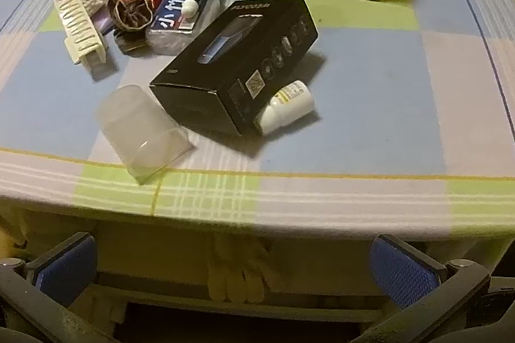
Operator: Filling the blank in 'the blue pack is to the ___ of the small white bottle at [286, 106]', which word makes it false, left or right?
A) right
B) left
Robot: A
Operator: Suppose someone at the camera is told the small white bottle at [286, 106] is rightward of the blue pack. Were they told the truth?
A) no
B) yes
Robot: B
